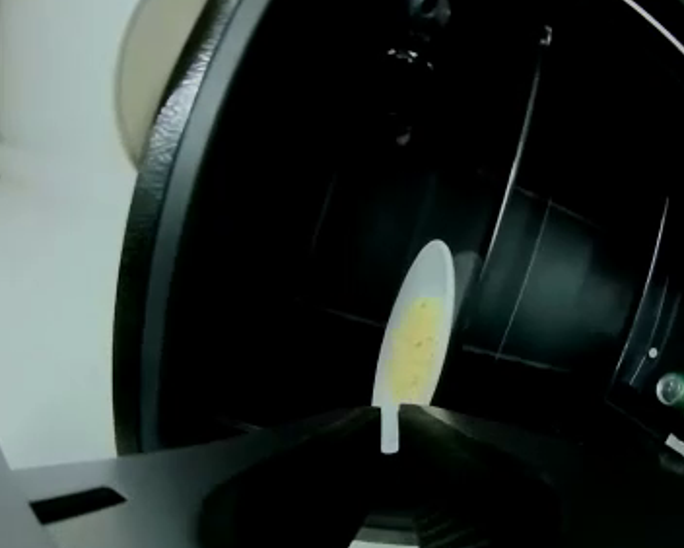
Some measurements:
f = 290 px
Query: What's the distance from my viewpoint to the spot at (224, 37), in m? Return JSON.
Result: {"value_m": 0.113}
Query: Compute the depth of the spot at (220, 102) in camera coordinates. Report lengths in m. Return JSON.
Result: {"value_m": 0.118}
Query: Any idea how far the spot at (220, 102) is from the spot at (224, 102), in m? Return JSON.
Result: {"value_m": 0.002}
Query: what depth is the spot at (142, 160) at
Report lengths in m. Return JSON.
Result: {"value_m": 0.124}
